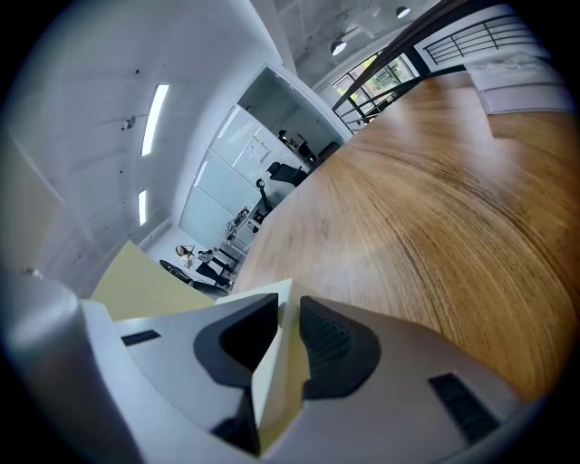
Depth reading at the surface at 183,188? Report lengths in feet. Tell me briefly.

The camera is 10.3 ft from the surface at 183,188.

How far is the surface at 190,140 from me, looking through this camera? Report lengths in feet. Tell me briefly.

The depth is 7.7 ft.

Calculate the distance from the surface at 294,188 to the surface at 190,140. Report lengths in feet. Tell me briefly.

About 8.7 ft, straight-line.

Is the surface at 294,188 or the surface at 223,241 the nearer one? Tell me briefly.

The surface at 294,188.

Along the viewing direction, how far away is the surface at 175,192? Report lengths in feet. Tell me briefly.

Depth: 10.6 ft.

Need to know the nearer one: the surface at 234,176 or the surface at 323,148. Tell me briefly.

The surface at 234,176 is in front.

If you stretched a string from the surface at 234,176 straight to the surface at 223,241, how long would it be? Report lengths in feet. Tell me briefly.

The distance is about 7.4 ft.

